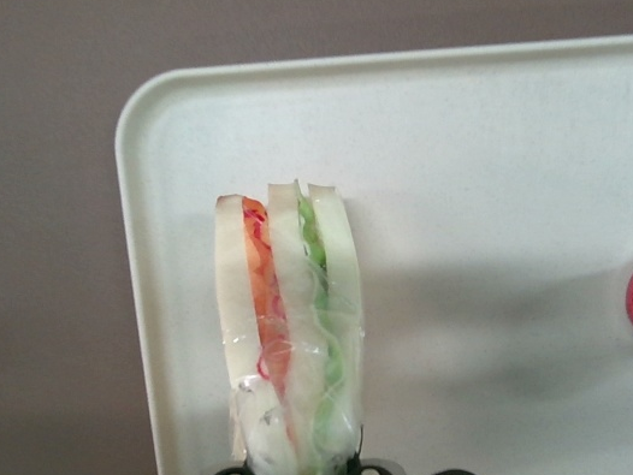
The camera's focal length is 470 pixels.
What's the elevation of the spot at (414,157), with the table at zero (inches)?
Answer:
0.0 inches
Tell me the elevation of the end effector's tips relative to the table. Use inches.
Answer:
2.6 inches
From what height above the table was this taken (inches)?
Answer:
8.7 inches
